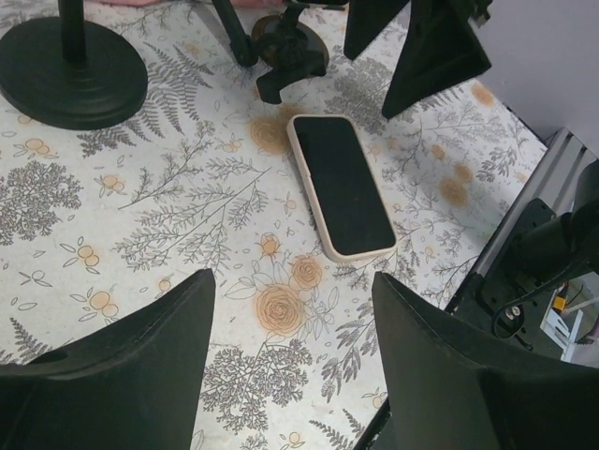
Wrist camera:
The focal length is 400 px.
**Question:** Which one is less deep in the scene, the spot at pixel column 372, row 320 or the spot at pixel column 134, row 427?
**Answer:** spot at pixel column 134, row 427

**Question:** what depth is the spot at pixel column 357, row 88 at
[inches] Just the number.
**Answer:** 18.8

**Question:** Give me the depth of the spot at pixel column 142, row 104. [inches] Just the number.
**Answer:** 13.8

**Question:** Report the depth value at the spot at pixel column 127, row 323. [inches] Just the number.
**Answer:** 3.8

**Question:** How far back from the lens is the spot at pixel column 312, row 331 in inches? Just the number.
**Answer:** 12.4

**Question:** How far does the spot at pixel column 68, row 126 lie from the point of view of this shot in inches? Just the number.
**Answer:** 12.3

